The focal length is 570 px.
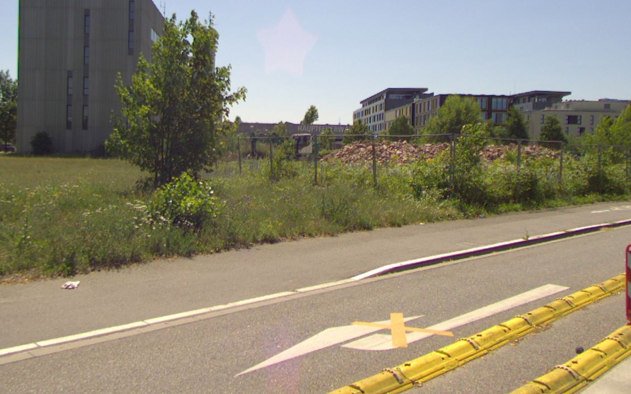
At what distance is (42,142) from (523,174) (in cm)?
6932

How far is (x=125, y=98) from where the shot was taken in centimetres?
1616

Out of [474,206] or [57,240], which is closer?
[57,240]

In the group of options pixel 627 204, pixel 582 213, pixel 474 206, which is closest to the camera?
pixel 474 206

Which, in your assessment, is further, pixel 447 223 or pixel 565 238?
pixel 447 223

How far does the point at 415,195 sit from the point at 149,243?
954 cm

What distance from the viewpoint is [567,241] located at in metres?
11.3

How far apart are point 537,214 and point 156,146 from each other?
10817 mm

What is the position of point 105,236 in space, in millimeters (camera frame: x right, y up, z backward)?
(-2796, -522, -7347)

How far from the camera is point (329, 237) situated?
394 inches

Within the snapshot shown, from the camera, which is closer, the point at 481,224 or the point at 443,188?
the point at 481,224

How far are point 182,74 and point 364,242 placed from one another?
935 cm

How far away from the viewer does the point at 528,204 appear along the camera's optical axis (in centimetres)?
1688

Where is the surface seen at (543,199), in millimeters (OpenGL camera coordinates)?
(6955, -42, -18740)

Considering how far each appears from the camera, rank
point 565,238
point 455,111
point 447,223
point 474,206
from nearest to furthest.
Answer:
point 565,238, point 447,223, point 474,206, point 455,111

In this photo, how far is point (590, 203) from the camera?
19.5 m

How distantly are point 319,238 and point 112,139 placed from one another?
811 cm

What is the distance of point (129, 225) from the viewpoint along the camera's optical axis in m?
8.04

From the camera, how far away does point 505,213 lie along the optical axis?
591 inches

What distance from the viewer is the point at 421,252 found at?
8.78 m

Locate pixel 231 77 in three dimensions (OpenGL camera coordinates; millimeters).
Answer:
(-2530, 3457, -16674)

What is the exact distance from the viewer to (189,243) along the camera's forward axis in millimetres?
8083

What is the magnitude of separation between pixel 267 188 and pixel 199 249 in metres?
11.5
